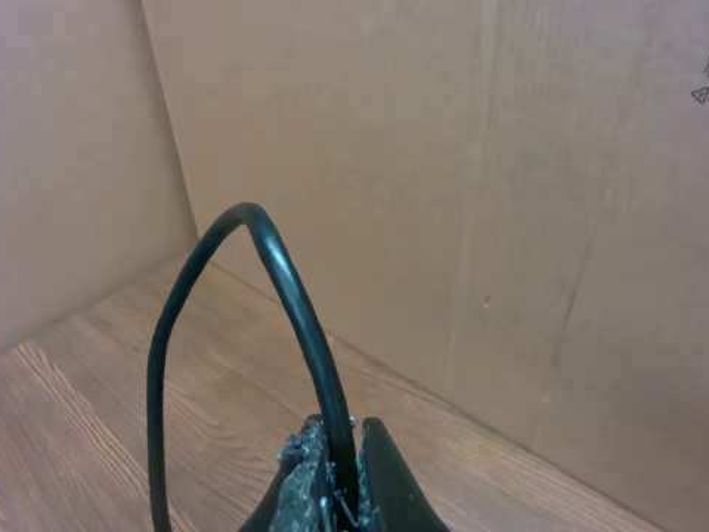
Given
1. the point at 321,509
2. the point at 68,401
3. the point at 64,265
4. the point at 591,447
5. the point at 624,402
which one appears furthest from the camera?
the point at 64,265

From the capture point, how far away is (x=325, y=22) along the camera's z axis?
1.888 feet

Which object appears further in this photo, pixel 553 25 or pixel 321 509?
pixel 553 25

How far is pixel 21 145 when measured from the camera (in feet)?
2.70

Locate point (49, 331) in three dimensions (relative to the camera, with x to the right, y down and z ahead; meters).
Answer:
(-0.619, 0.133, 0.970)

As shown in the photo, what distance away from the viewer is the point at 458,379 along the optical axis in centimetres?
72.8

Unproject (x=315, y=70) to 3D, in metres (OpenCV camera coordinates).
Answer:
(-0.051, -0.256, 0.625)

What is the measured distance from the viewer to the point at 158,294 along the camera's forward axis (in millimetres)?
1047

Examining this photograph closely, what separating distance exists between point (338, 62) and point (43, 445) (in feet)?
2.40

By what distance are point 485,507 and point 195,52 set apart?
2.683 ft

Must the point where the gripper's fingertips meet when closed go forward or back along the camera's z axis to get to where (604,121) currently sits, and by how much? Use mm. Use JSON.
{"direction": "forward", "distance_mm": 324}

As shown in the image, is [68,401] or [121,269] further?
[121,269]

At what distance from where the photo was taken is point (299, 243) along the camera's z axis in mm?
850

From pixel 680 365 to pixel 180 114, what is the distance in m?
0.89

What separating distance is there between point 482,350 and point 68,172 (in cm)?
80.8

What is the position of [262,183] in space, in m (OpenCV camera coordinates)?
(-0.161, -0.143, 0.838)

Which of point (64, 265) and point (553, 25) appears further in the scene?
point (64, 265)

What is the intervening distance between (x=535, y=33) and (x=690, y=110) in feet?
0.47

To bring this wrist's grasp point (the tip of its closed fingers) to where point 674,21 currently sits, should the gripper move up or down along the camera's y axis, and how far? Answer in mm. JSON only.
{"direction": "up", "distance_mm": 217}

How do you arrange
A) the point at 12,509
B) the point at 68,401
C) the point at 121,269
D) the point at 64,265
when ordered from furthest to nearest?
the point at 121,269 → the point at 64,265 → the point at 68,401 → the point at 12,509

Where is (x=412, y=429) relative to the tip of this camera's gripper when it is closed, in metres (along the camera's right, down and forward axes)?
(0.090, 0.216, 0.641)

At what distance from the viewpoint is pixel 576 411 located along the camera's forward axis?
0.60 meters

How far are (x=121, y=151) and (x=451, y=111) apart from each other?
726 mm

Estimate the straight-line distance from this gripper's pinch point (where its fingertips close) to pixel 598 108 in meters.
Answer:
0.42

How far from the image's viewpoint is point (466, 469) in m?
0.68

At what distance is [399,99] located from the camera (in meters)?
0.56

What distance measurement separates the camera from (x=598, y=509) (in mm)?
620
